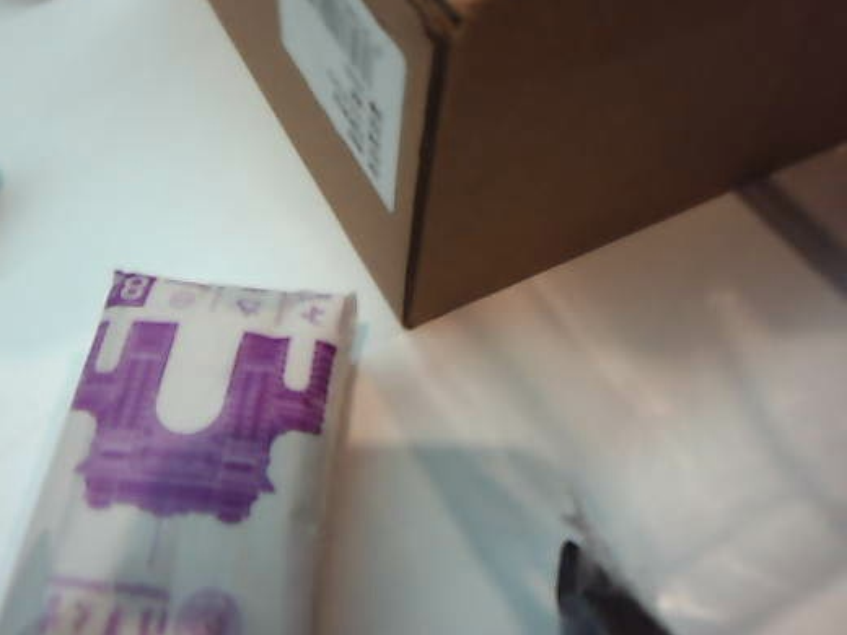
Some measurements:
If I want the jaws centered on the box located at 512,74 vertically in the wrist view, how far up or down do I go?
5.0 cm up
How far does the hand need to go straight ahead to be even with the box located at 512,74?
Approx. 5.4 cm
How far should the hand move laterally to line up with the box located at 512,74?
3.6 cm right
